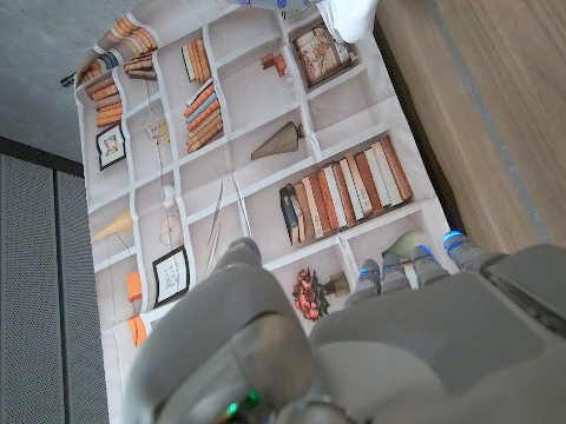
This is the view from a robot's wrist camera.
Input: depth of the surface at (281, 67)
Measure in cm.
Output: About 66.0 centimeters
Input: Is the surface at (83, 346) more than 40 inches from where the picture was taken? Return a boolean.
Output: True
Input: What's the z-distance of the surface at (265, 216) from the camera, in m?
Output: About 0.586 meters
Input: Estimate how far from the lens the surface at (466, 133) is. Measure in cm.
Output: About 31.6 centimeters
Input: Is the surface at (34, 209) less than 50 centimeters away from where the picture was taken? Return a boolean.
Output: False
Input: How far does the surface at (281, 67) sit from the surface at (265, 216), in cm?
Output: About 34.1 centimeters
